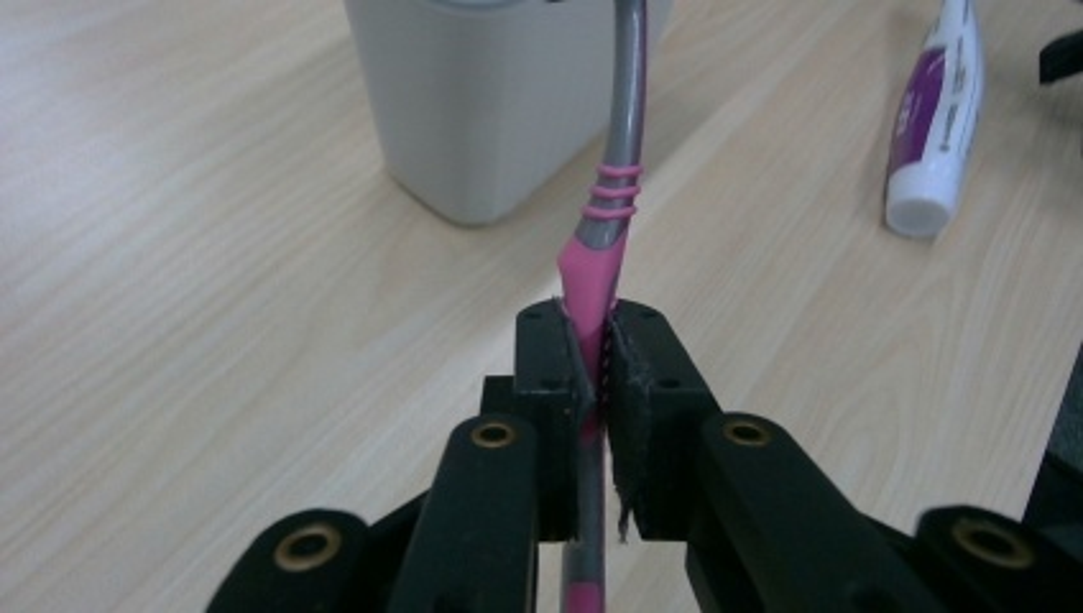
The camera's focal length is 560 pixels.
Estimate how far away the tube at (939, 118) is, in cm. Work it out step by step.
Actual size ≈ 3.8 cm
Edges: (899, 109), (973, 126)
Apparent size = sqrt((973 - 899)^2 + (126 - 109)^2) = 76 px
Depth = focal length * actual size / apparent size = 560 * 3.8 / 76 = 28.0 cm
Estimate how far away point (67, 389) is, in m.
0.201
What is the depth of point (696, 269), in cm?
25.5
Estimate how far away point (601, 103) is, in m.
0.266
